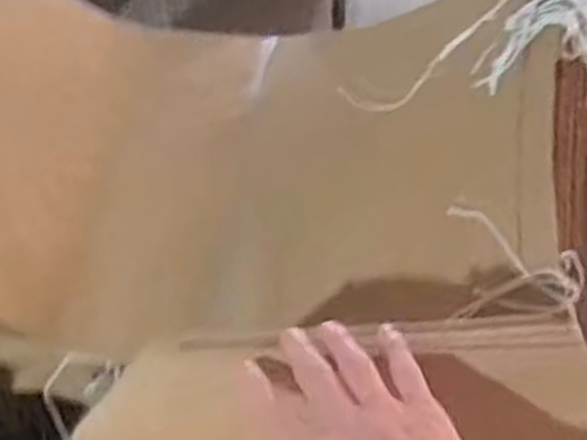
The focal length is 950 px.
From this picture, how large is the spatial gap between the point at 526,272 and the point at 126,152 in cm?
40.5

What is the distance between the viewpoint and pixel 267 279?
0.87 metres

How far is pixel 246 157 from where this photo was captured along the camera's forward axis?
0.93 meters

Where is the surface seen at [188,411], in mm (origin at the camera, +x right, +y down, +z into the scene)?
(-66, 119, 586)

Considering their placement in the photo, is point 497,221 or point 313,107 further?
point 313,107

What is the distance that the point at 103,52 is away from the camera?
3.208 feet

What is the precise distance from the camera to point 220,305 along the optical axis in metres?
0.86

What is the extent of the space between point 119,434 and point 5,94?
44.8 cm

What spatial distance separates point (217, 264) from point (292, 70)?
0.710 feet

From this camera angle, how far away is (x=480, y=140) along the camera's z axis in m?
0.80

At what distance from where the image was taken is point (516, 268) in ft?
2.43

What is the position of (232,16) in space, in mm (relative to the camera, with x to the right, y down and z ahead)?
(-142, -467, 2236)

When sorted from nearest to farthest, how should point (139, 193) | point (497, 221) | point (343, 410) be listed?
point (343, 410) → point (497, 221) → point (139, 193)

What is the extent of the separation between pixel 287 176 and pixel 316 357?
1.297 feet

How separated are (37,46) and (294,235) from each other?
32.5cm

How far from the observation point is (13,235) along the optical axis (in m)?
0.85

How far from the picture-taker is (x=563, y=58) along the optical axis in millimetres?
812

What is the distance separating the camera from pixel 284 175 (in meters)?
0.91

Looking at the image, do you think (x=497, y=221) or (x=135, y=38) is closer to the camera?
(x=497, y=221)

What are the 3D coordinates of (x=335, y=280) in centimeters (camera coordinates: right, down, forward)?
(3.7, 5.5, 85.6)

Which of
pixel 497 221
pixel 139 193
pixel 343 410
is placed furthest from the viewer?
pixel 139 193

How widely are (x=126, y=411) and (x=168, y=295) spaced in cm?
28.0

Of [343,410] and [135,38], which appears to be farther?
[135,38]
